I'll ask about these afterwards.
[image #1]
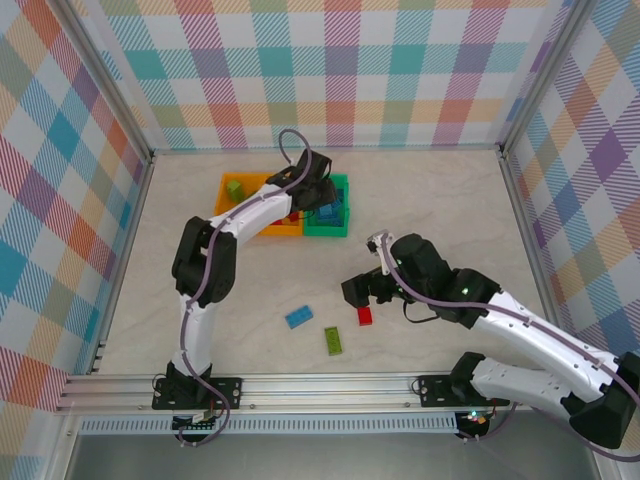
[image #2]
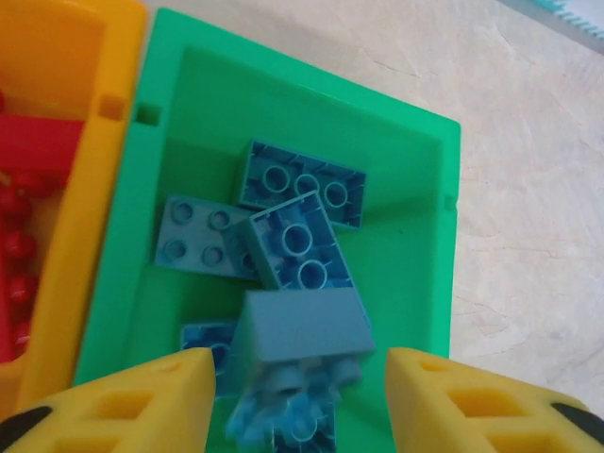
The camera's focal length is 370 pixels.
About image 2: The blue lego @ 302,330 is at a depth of 4 inches.
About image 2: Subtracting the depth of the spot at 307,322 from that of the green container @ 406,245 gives 2 inches.
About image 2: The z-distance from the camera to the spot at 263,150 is 7 inches.
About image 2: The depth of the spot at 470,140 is 10 inches.
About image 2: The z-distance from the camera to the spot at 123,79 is 4 inches.
